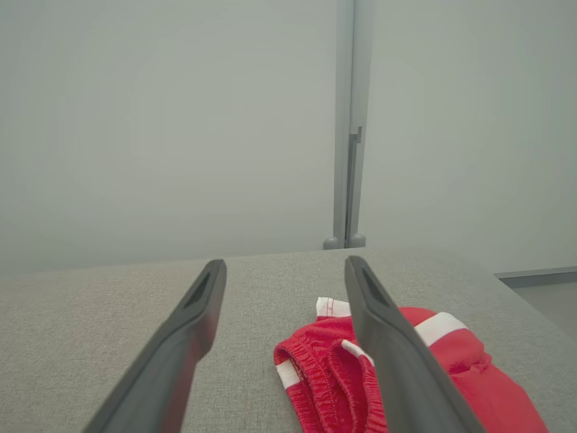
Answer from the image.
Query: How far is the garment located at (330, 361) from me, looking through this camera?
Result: Approximately 21.9 cm.
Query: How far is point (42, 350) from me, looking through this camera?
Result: Approximately 27.1 cm.
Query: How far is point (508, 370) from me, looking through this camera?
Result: Approximately 24.3 cm.
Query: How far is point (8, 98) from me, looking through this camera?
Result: Approximately 53.9 cm.
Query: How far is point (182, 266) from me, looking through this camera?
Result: Approximately 41.7 cm.
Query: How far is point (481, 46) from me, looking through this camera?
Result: Approximately 58.6 cm.
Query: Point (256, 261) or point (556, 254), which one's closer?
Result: Point (256, 261) is closest.
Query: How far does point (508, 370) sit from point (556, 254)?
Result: Estimated: 78.8 cm.
